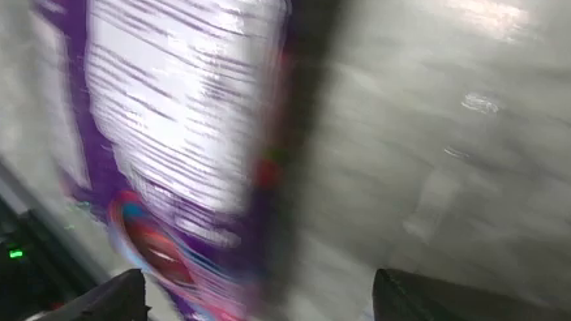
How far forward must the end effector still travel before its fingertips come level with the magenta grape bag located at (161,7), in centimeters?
3.4 centimeters

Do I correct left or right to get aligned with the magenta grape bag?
Left

